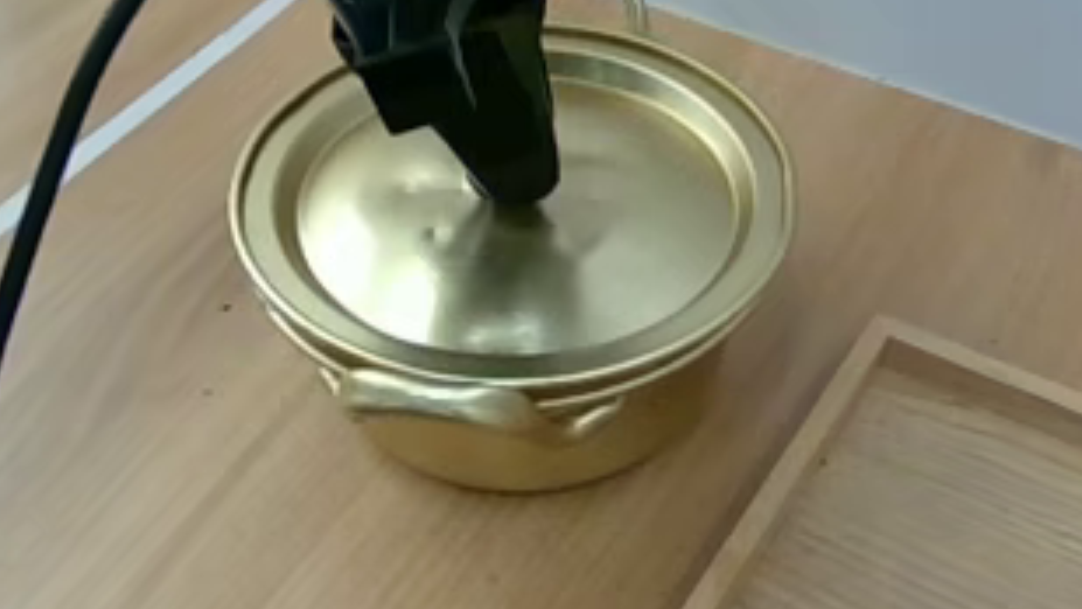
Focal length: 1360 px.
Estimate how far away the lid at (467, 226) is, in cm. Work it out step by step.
True span ≈ 16.5 cm
Edge pixels: (251, 270), (787, 163)
Apparent span = √((787 − 251)² + (270 − 163)²) = 547 px
Distance = focal length × true span ÷ apparent span = 1360 × 16.5 ÷ 547 = 41.0 cm
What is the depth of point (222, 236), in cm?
51.0
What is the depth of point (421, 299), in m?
0.390
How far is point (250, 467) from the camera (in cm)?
44.0
